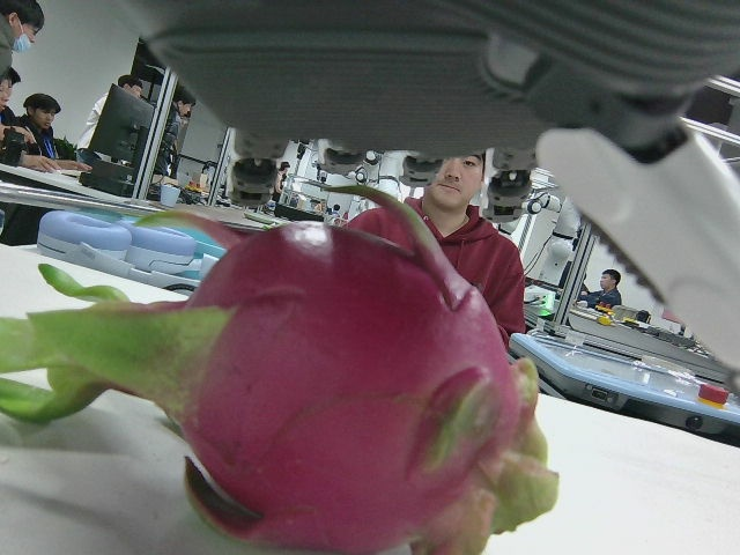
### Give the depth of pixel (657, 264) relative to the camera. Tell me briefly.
It's about 8.7cm away.

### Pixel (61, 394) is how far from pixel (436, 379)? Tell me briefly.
The distance is about 14.1cm.

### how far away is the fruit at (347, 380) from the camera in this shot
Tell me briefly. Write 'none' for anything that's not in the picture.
It's about 13.8cm away.

